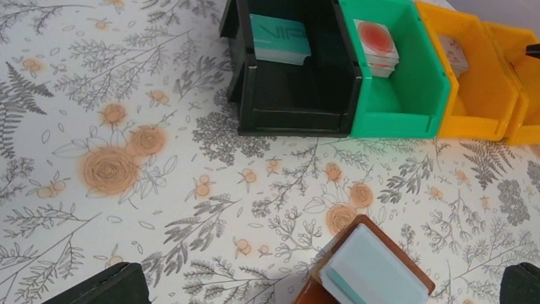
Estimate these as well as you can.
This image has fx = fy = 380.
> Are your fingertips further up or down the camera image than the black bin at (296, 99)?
The fingertips are further down in the camera image.
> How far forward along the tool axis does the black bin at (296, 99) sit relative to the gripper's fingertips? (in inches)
The black bin at (296, 99): 13.7 inches.
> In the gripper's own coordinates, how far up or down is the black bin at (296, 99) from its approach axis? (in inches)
For the arm to point straight at the black bin at (296, 99), its up/down shift in the tool frame is 2.5 inches down.
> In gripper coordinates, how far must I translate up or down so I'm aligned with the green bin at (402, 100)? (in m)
In the tool frame, the vertical correction needed to align with the green bin at (402, 100) is 0.082 meters down.
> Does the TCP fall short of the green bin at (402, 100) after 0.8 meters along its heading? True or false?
false
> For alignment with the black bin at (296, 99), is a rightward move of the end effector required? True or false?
false
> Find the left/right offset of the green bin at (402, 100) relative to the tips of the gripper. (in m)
0.103 meters right to line up with the green bin at (402, 100).
